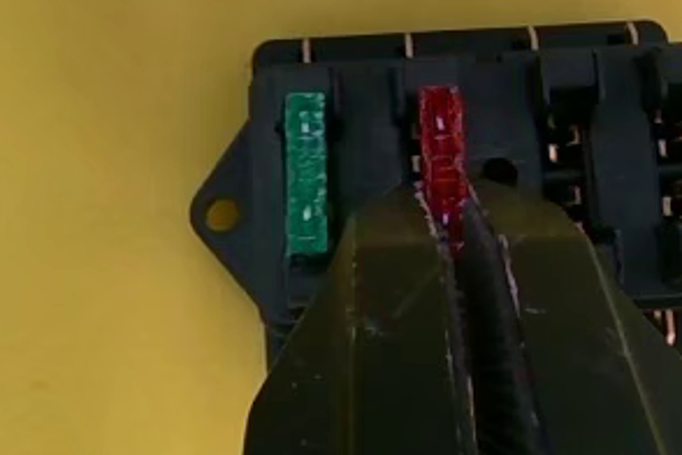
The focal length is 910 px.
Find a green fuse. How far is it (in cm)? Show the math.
Position in the image: (305, 119)
Edge pixels: (304, 93), (307, 256)
Size in pixels = √((307 − 304)² + (256 − 93)²) = 163 px
True size ≈ 2.1 cm
Distance from the camera = focal length × true size ÷ size in pixels = 910 × 2.1 ÷ 163 = 11.7 cm
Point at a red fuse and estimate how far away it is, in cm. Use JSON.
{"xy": [444, 147], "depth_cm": 10.2}
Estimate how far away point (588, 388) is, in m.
0.07
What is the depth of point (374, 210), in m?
0.09
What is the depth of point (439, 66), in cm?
12.5
